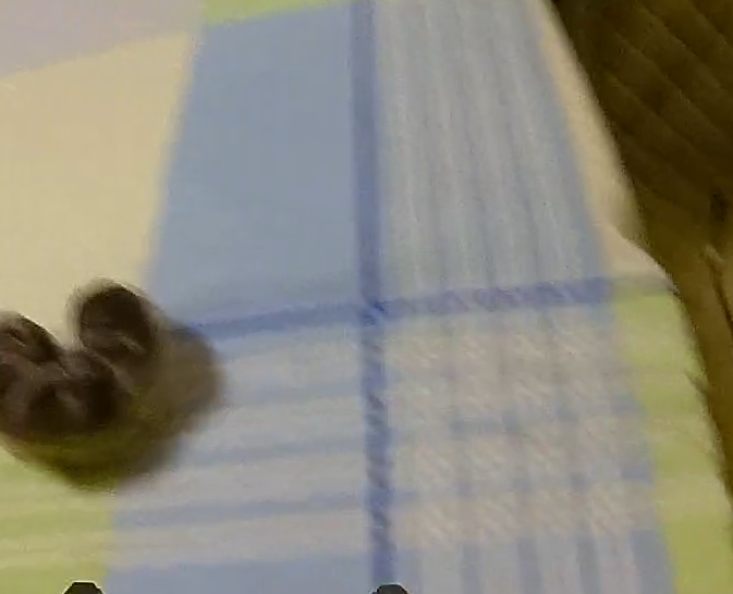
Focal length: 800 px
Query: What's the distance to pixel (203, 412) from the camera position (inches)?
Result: approx. 9.1 in
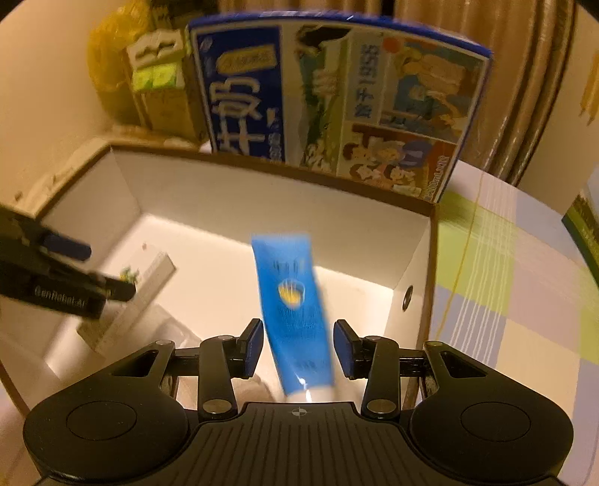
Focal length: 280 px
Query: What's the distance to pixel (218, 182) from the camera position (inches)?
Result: approx. 9.4 in
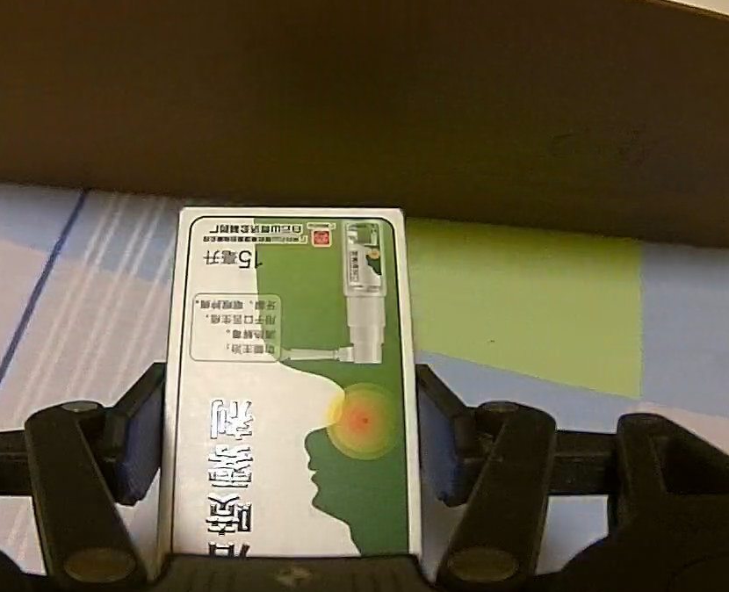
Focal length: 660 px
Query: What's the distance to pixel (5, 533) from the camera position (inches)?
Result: approx. 7.0 in
